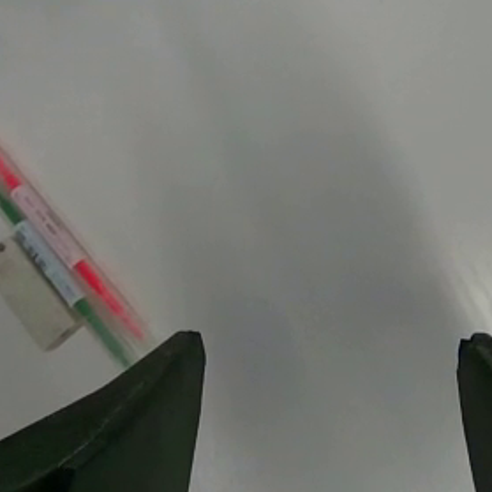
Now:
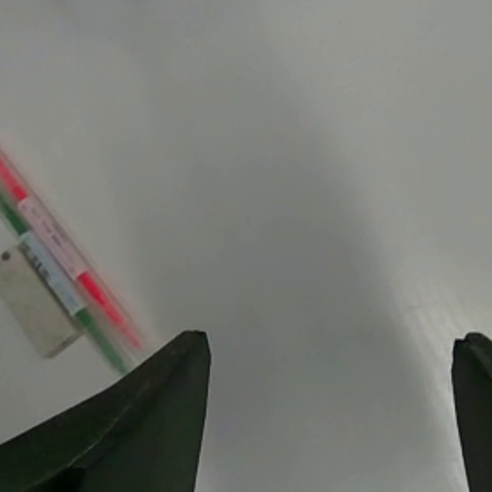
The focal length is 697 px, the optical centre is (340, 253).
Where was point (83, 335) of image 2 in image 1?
[83, 326]
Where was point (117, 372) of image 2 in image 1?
[117, 365]
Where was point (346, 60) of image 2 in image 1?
[345, 24]
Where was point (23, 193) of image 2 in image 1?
[16, 181]
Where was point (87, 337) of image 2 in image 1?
[87, 328]
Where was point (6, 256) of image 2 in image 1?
[1, 247]
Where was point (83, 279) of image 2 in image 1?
[80, 268]
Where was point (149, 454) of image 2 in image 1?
on the gripper
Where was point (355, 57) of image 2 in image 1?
[355, 20]
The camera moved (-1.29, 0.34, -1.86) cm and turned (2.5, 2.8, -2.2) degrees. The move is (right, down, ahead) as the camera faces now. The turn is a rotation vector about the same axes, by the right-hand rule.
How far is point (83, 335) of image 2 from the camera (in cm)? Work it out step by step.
Match in image 1: (83, 326)
Lens distortion: small
With the camera's turn undone = (83, 326) rotated by (-2.5, -2.8, 2.2) degrees = (39, 348)
Disparity in x = 39 - 83 = -44 px
Pixels from centre = 39 - 340 = -301 px
Depth = (focal length · move right - pixels from centre · move ahead) / disparity = (697 · (-1.29) - (-301) · (-1.86)) / (-44) = (-899.13 - 559.86) / (-44) = -1458.99 / (-44) = 33.2 cm
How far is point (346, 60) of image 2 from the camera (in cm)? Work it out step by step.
Match in image 1: (345, 24)
Lens distortion: small
With the camera's turn undone = (345, 24) rotated by (-2.5, -2.8, 2.2) degrees = (319, 57)
Disparity in x = 319 - 346 = -27 px
Pixels from centre = 319 - 340 = -21 px
Depth = (focal length · move right - pixels from centre · move ahead) / disparity = (697 · (-1.29) - (-21) · (-1.86)) / (-27) = (-899.13 - 39.06) / (-27) = -938.19 / (-27) = 34.7 cm
